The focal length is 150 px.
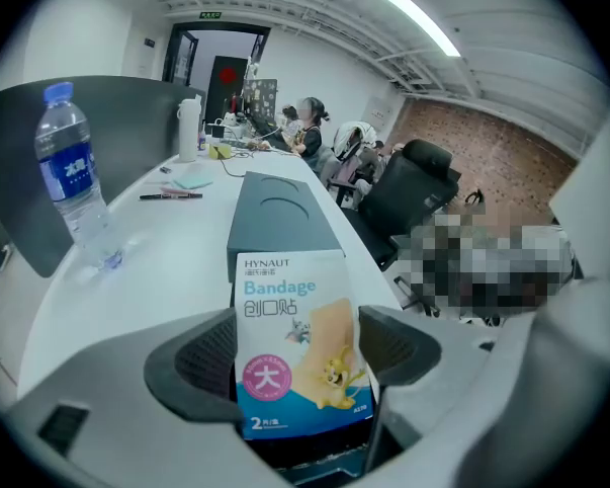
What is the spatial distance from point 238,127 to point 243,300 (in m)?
1.186

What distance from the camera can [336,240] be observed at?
0.721 ft

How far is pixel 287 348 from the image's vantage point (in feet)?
0.264

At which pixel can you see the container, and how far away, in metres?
(280,219), 0.214 metres

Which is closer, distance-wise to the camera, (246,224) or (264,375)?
(264,375)

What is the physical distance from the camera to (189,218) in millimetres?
244

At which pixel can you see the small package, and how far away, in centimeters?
[285,304], 9.1 centimeters

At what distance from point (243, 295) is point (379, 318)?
79 millimetres

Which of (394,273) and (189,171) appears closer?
(189,171)

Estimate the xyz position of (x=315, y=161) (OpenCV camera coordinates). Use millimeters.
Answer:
(102, -804, 1368)

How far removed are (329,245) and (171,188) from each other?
0.366 meters

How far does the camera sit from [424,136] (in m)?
2.372

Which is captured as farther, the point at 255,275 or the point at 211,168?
the point at 211,168

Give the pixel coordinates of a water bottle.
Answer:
(73, 172)

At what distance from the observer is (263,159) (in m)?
0.635

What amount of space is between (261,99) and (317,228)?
3.377ft

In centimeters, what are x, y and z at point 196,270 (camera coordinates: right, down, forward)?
(-15.1, 3.9, 18.5)

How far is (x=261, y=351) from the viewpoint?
0.257 feet

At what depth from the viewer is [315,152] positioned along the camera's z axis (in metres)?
1.274

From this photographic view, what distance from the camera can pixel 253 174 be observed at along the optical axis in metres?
0.299
